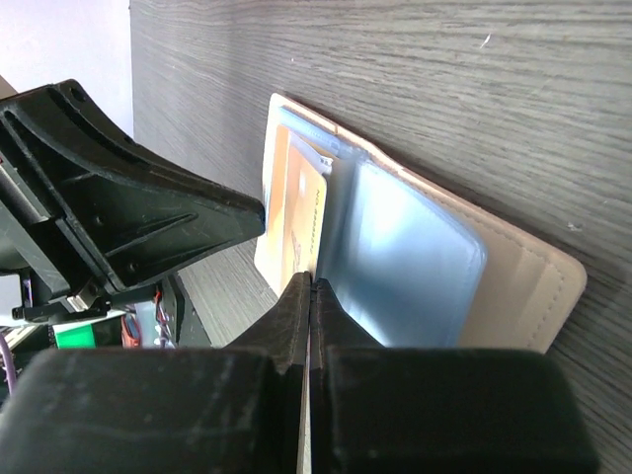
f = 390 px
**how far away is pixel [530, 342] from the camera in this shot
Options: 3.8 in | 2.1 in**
3.8 in

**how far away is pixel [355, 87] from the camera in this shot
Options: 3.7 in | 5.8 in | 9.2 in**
5.8 in

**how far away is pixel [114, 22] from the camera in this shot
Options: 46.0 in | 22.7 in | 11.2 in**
22.7 in

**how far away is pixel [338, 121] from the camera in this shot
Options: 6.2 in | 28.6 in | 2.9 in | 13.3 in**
6.2 in

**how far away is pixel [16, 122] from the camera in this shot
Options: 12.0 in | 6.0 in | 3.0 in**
6.0 in

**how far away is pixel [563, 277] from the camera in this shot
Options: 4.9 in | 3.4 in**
3.4 in

